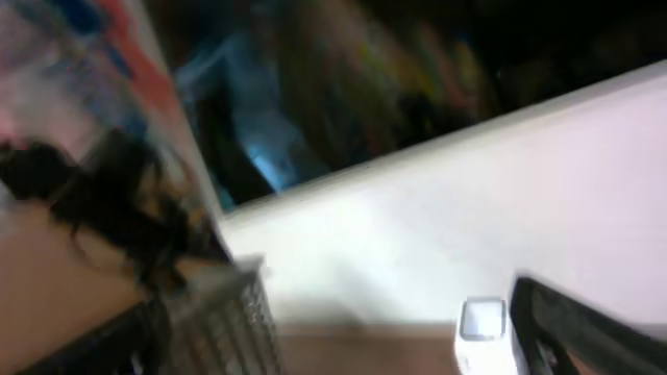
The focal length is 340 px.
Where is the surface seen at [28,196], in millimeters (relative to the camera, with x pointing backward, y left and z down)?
(-335, 302, 10)

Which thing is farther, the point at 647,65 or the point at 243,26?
the point at 243,26

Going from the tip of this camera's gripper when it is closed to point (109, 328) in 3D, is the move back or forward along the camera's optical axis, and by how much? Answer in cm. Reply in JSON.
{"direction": "back", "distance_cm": 2.5}

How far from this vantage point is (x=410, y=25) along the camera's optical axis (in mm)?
600

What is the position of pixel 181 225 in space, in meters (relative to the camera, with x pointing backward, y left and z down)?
(-0.424, 0.187, 0.050)

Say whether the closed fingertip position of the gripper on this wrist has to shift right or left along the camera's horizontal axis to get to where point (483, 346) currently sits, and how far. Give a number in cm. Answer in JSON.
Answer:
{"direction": "right", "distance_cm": 23.2}

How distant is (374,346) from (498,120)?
500 mm

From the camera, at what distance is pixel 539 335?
8.0 centimetres

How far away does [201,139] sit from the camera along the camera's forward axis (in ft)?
3.129

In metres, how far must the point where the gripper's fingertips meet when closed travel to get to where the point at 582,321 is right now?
0.058

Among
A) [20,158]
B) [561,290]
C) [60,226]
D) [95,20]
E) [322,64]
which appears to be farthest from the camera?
[95,20]

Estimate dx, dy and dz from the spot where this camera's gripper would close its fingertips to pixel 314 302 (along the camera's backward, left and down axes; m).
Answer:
(-0.844, 0.045, 0.289)

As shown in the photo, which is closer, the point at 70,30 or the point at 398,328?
the point at 398,328

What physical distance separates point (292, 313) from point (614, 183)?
826 millimetres

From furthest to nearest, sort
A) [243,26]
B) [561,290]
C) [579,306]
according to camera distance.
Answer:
[243,26]
[561,290]
[579,306]

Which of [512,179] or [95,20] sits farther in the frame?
[95,20]

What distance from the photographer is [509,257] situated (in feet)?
1.980

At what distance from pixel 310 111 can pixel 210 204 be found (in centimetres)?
43.9

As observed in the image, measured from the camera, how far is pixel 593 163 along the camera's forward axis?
49.2 cm

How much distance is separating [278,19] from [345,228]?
48.6cm

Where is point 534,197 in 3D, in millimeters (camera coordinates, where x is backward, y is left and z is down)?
(-550, -333, 18)

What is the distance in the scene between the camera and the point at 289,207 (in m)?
0.871

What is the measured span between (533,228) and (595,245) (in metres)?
0.087

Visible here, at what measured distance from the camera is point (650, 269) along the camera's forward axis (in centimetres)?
49.5

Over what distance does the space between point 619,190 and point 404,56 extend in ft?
1.302

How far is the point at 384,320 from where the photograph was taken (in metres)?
0.780

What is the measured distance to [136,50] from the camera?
2.814ft
